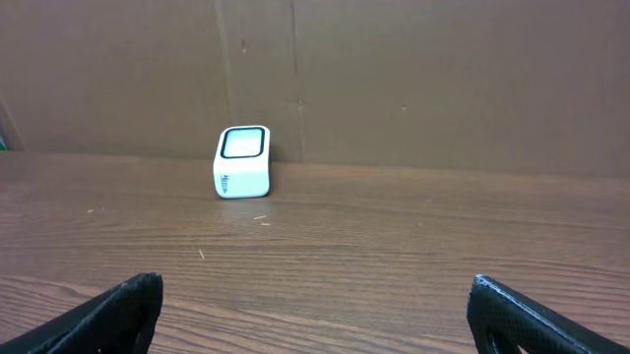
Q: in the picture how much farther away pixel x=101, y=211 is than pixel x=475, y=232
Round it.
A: approximately 10 cm
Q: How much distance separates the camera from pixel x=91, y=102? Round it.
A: approximately 73 cm
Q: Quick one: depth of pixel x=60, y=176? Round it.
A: approximately 66 cm
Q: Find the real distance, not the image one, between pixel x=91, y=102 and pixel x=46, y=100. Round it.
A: approximately 13 cm
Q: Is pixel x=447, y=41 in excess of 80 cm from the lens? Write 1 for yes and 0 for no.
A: 0
